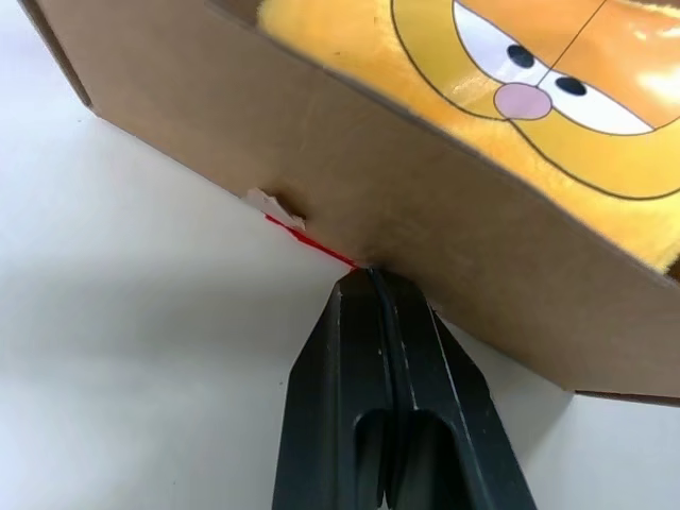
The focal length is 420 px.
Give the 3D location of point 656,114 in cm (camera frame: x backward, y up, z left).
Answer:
(-8.6, 3.0, -6.6)

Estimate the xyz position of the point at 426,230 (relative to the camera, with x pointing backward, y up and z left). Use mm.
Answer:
(-70, 4, -14)

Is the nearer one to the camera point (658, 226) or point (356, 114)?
point (356, 114)

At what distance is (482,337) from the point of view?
0.10 meters

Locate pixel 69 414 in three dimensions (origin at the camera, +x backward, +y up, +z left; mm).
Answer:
(-87, -33, 57)

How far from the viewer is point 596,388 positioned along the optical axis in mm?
96

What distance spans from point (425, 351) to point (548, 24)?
8.3 cm

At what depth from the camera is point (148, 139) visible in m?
0.10

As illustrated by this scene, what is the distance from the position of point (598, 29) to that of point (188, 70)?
0.09 meters

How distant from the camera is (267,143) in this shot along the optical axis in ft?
0.23

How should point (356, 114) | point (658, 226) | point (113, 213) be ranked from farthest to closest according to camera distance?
point (113, 213), point (658, 226), point (356, 114)

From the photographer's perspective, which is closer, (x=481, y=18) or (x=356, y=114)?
(x=356, y=114)

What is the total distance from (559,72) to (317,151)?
0.06m

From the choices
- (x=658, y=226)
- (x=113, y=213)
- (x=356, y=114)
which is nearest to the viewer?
(x=356, y=114)

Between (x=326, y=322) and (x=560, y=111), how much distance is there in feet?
0.21

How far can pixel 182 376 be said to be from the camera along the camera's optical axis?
0.09 m

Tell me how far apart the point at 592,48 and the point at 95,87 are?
0.11 m

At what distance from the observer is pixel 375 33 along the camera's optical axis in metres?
0.08

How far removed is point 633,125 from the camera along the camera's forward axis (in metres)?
0.09

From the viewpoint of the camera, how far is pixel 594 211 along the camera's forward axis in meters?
0.07

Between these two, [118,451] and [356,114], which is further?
[118,451]

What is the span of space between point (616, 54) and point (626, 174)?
0.03m

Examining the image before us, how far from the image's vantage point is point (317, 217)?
0.09 metres
